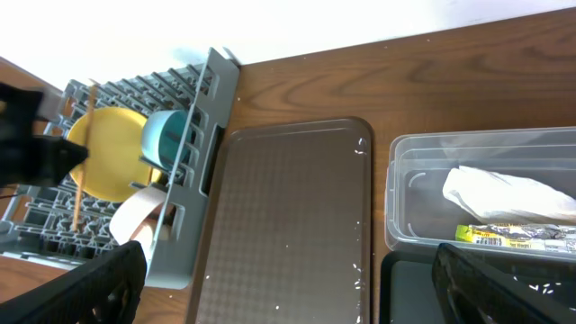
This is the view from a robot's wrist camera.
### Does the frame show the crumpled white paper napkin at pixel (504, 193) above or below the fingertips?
above

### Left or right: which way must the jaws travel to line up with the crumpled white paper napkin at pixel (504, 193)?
right

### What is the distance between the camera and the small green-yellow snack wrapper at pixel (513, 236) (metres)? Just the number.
0.336

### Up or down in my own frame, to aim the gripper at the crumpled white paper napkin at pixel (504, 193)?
down

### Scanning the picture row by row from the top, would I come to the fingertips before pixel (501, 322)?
yes

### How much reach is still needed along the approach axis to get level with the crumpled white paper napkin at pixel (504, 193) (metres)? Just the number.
0.245

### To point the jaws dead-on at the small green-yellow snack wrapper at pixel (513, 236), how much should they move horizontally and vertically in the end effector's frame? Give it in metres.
right: 0.264, down: 0.149

